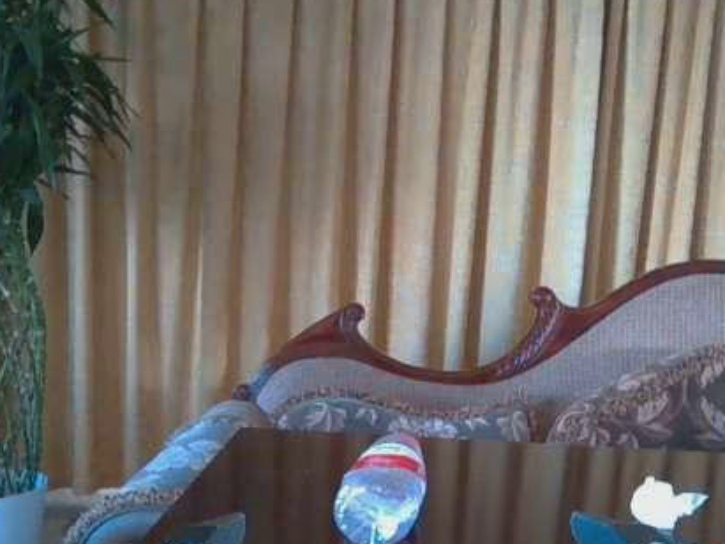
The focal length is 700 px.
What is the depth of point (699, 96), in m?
2.518
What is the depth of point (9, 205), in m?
1.906
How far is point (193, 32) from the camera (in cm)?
246.8
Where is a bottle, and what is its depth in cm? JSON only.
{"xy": [378, 506], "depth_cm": 54.8}
